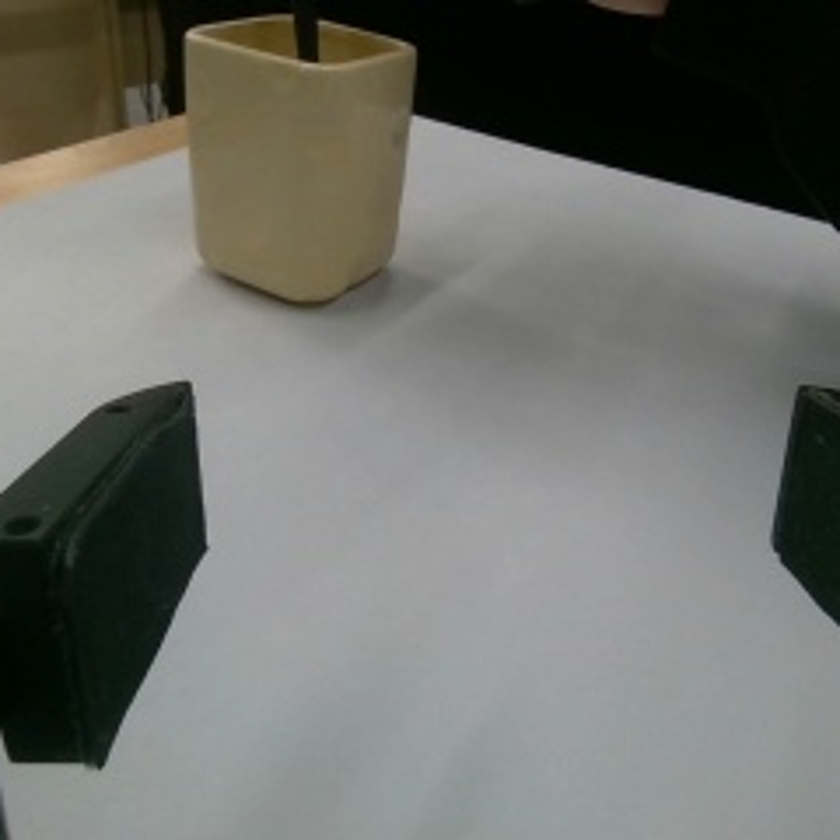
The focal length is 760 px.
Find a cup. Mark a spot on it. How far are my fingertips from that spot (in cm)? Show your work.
Where the fingertips would meet: pixel (481, 463), depth: about 11.2 cm
Cup: pixel (295, 127), depth: about 31.2 cm
Forward = object depth - fingertip depth = 31.2 - 11.2 = 20.0 cm
Right of the fingertips: about -5.8 cm
Down from the fingertips: about -12.7 cm
Straight-line distance = sqrt(forward^2 + right^2 + down^2) = sqrt(20.0^2 + (-5.8)^2 + (-12.7)^2) = 24.4 cm
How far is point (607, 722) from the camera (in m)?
0.20
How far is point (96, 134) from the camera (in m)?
1.79
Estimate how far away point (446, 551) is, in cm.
24.9
